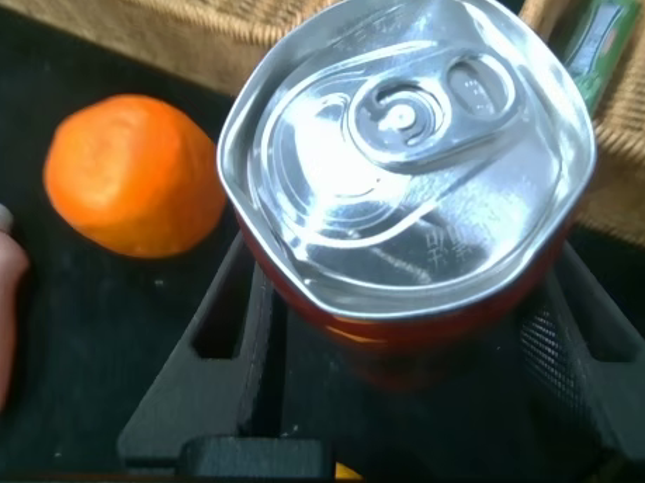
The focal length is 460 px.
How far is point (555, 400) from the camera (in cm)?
9.4
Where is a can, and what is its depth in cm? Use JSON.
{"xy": [408, 148], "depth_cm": 8.4}
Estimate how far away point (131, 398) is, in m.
0.22
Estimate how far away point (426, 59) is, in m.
0.09
